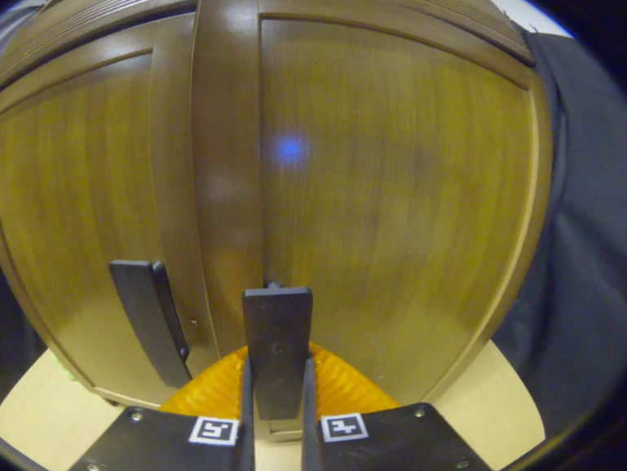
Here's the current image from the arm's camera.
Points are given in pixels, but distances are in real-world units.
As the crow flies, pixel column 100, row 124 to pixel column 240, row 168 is 88 mm.
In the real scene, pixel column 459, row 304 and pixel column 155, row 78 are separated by 263 mm, point to point.
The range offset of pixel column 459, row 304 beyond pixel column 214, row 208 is 65 mm.
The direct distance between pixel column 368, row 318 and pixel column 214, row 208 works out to 135 mm.
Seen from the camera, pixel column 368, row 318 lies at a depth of 179 mm.
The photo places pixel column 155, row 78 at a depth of 89 mm.
